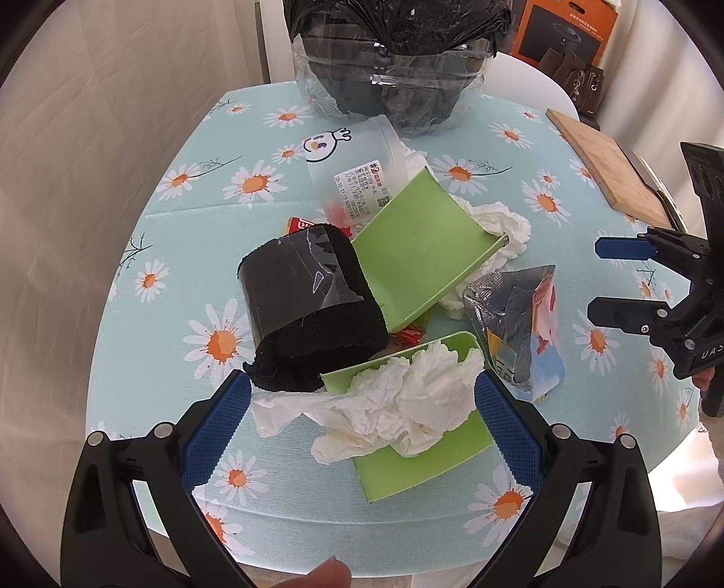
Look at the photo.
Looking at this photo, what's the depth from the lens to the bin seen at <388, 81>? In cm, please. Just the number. 19.9
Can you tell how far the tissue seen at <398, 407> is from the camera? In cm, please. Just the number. 11.0
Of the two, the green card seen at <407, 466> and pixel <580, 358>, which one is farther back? pixel <580, 358>
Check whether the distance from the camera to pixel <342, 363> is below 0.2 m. yes
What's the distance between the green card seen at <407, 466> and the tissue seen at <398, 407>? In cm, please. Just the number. 4.8
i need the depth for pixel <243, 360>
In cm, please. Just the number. 17.0
